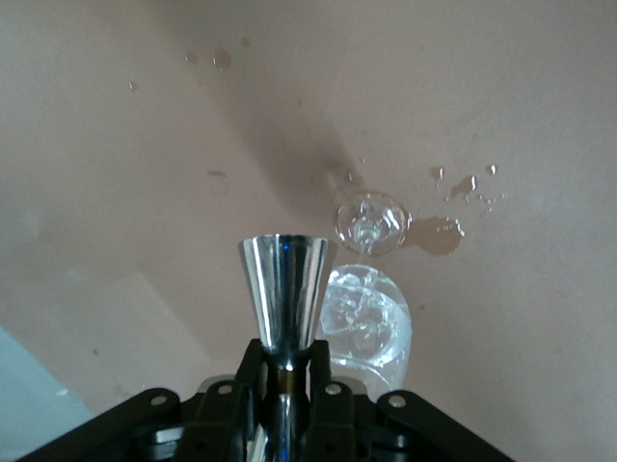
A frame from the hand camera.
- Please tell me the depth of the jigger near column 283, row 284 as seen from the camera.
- About 134mm.
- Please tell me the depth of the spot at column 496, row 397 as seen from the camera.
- About 453mm.
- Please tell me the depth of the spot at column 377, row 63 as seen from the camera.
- About 294mm.
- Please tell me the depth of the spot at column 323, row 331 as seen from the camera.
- About 401mm.
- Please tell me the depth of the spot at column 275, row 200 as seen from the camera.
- About 378mm.
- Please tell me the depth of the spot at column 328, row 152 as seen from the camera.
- About 341mm.
